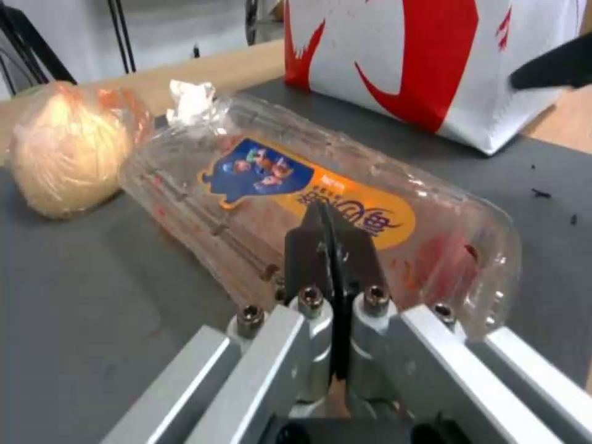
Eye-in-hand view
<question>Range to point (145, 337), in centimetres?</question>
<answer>14.1 cm.</answer>
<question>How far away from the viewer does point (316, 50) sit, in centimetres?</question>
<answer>It's roughly 34.0 cm from the lens.</answer>
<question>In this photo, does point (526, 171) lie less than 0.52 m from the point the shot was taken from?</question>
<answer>yes</answer>
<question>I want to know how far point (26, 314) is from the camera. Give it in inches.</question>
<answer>It's roughly 6.0 in from the lens.</answer>
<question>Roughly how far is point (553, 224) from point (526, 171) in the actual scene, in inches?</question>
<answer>Straight line: 2.2 in.</answer>
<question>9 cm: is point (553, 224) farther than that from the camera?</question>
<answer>yes</answer>
